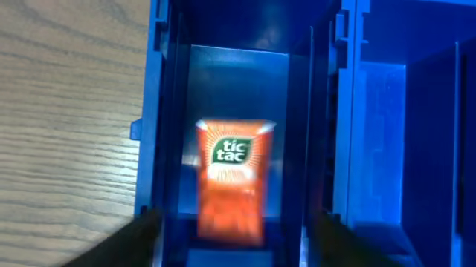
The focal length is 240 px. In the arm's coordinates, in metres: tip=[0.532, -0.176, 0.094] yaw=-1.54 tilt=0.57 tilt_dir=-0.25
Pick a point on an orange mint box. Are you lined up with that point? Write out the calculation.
Orange mint box: at (232, 182)
Spot straight below the gripper: (223, 198)
Offset right in the picture ≈ 0.005 m
Offset up in the picture ≈ 0.010 m
Picture right, in the arm's axes = (cos(yaw), sin(yaw)) = (cos(-1.54), sin(-1.54)) = (0.031, -1.000)
Picture up, in the arm's axes = (-sin(yaw), cos(yaw)) = (1.000, 0.031)
Move = offset right × picture right + offset up × picture up = 0.005 × (0.031, -1.000) + 0.010 × (1.000, 0.031) = (0.010, -0.005) m
New position = tip + move = (0.532, -0.176) + (0.010, -0.005) = (0.542, -0.181) m
Distance to move = √(0.010² + (-0.005)²) = 0.011 m
Lined up (within 0.02 m)? 0.011 < 0.02, so yes
